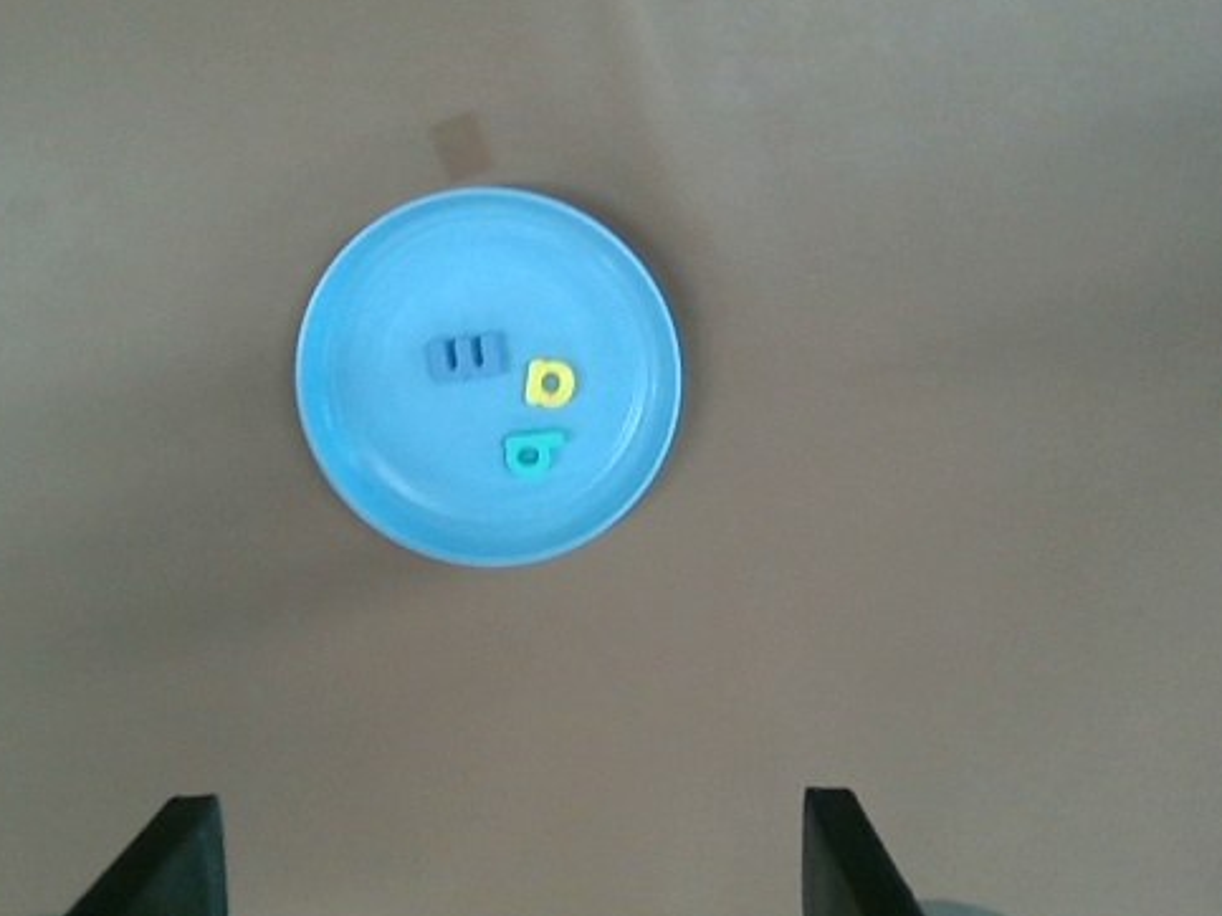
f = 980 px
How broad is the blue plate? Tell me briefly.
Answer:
The blue plate: about 19.6 centimetres.
